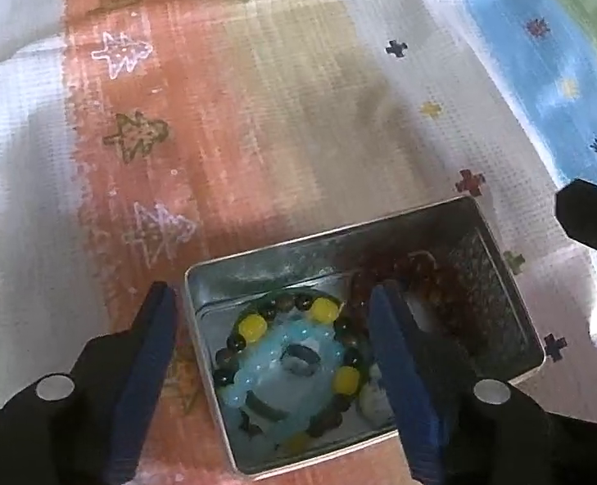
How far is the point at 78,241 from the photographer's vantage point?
0.26 metres

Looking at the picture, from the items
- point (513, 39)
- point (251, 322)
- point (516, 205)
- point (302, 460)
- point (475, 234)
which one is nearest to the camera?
point (302, 460)

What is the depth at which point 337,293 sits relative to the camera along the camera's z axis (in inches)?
10.55

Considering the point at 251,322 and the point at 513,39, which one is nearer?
the point at 251,322

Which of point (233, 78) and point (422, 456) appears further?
point (233, 78)

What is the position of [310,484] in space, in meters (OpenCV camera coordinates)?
(0.007, 0.121, 0.230)

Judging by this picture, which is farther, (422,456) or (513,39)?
(513,39)

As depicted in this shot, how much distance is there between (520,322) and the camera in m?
0.21

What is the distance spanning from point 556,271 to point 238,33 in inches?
10.41

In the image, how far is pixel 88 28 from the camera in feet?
1.01

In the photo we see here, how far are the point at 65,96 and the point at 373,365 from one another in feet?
0.83

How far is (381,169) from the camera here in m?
0.31

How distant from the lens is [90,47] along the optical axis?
0.31 m

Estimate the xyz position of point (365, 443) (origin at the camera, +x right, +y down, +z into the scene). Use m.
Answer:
(0.026, 0.079, 0.185)

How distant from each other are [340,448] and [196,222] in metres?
0.15

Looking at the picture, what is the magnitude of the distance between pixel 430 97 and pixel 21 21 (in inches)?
12.25

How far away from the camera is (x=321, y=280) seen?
0.27 metres

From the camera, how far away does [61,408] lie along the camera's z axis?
0.07m

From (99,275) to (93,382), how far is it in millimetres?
184

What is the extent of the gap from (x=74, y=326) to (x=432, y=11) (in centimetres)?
32.9

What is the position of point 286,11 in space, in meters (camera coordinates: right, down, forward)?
(-0.008, -0.168, 0.340)

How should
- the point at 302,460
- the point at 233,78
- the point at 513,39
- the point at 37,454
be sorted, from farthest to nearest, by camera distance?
1. the point at 513,39
2. the point at 233,78
3. the point at 302,460
4. the point at 37,454

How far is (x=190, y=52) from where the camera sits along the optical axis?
324 millimetres
